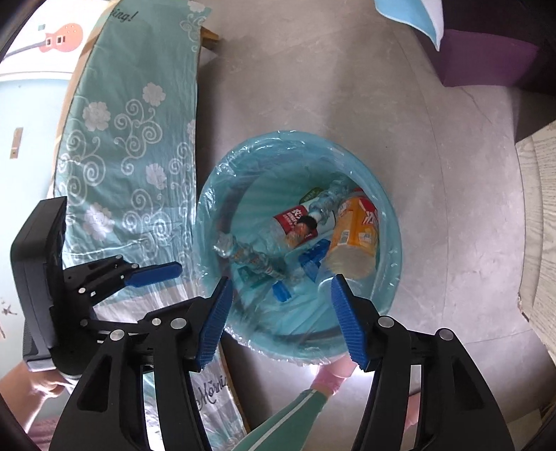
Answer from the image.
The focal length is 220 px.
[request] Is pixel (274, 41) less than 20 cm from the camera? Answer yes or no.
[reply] No
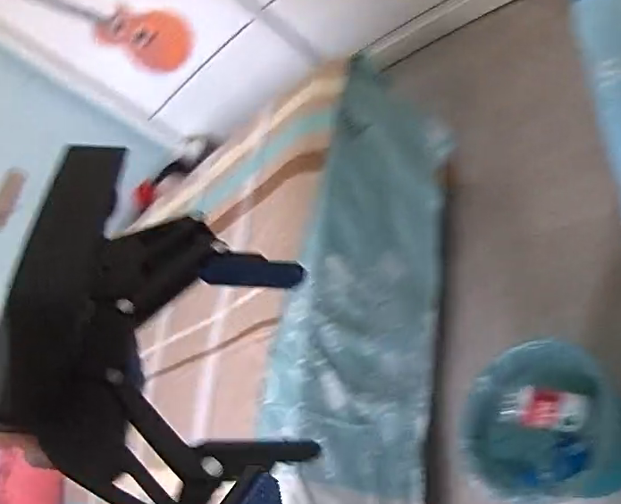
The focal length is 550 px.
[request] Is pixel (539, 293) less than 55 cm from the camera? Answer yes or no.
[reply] No
